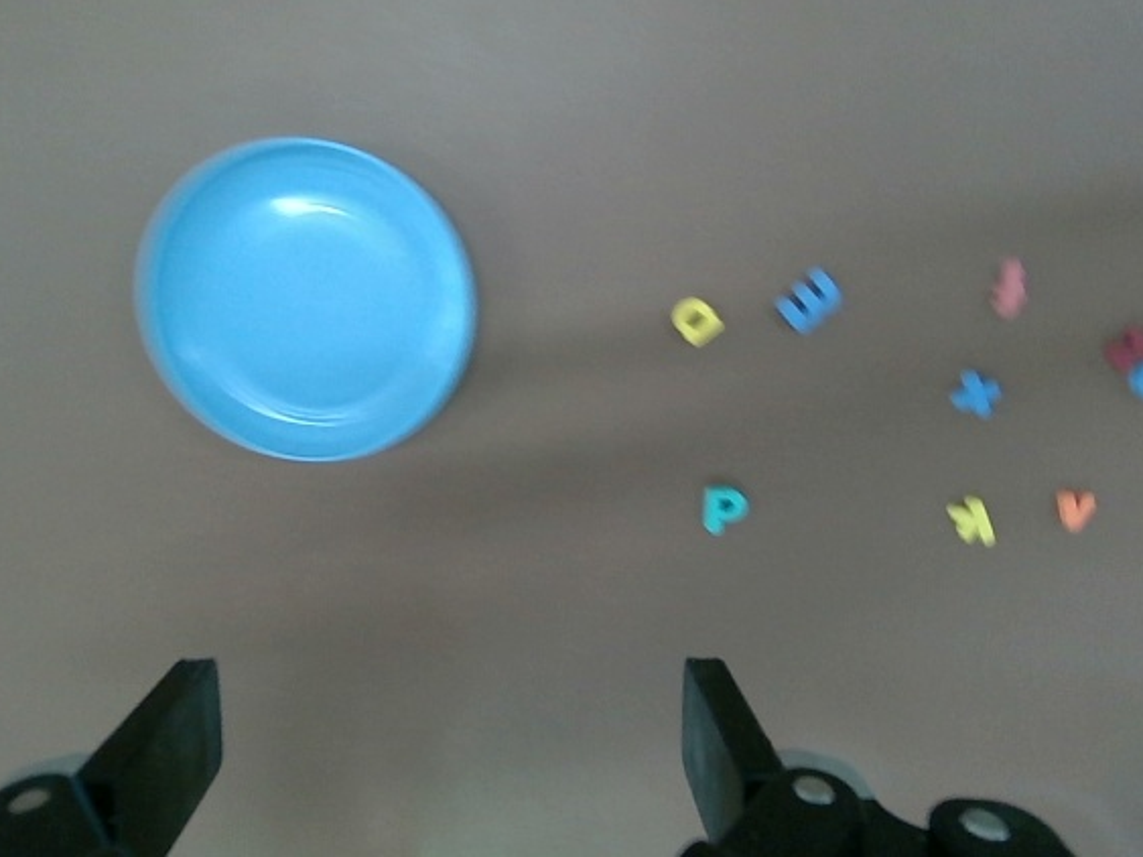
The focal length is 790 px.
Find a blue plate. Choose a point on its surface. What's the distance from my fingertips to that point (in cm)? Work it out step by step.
Where the fingertips would meet: pixel (454, 676), depth ≈ 16.4 cm
Blue plate: pixel (305, 287), depth ≈ 49.3 cm
Forward = object depth − fingertip depth = 49.3 − 16.4 = 32.9 cm
Right of the fingertips ≈ -11.4 cm
Down from the fingertips ≈ -11.9 cm
Straight-line distance = √(forward² + right² + down²) = √(32.9² + (-11.4)² + (-11.9)²) = 36.8 cm
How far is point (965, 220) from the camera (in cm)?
50.1
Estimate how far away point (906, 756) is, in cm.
59.9
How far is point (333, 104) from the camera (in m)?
0.473
